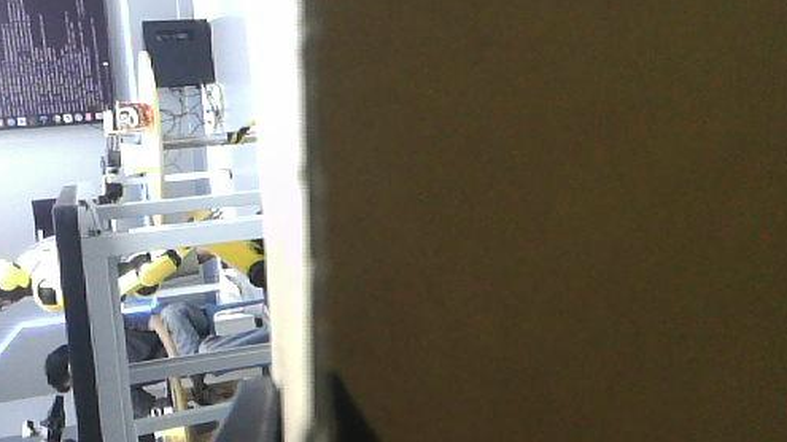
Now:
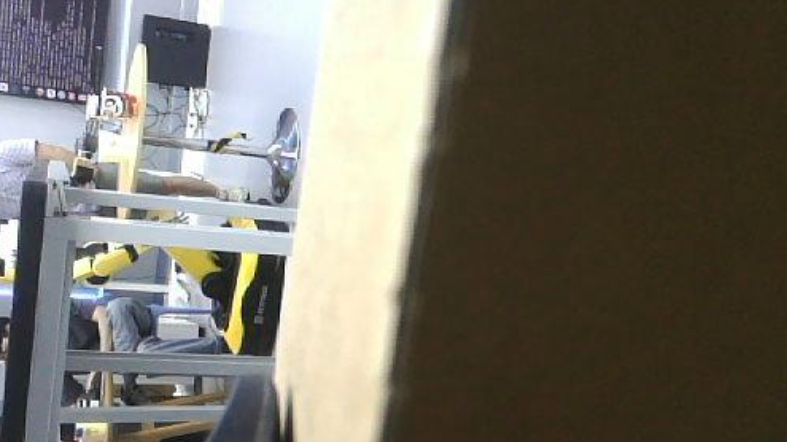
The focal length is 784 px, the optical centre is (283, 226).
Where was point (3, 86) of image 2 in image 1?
[21, 120]
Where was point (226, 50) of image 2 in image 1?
[228, 40]
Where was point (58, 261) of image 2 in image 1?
[101, 279]
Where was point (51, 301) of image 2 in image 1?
[103, 319]
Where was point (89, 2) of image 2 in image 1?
[87, 21]
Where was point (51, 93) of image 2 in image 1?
[68, 117]
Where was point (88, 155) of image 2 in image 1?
[114, 170]
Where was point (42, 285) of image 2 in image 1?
[91, 305]
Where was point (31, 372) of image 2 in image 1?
[98, 392]
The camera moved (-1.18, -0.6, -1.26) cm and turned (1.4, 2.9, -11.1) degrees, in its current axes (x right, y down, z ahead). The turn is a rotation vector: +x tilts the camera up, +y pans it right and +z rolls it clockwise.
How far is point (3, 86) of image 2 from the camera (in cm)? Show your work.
In image 1: (21, 120)
Lens distortion: small
With the camera's turn undone = (21, 120) rotated by (-1.4, -2.9, 11.1) degrees = (1, 85)
Disparity in x = 1 - 3 = -2 px, too small to triangulate
Depth by eye: about 543.6 cm
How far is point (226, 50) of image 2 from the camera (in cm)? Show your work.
In image 1: (228, 40)
Lens distortion: small
With the camera's turn undone = (228, 40) rotated by (-1.4, -2.9, 11.1) degrees = (224, 48)
Disparity in x = 224 - 226 = -2 px, too small to triangulate
Depth by eye: about 491.6 cm
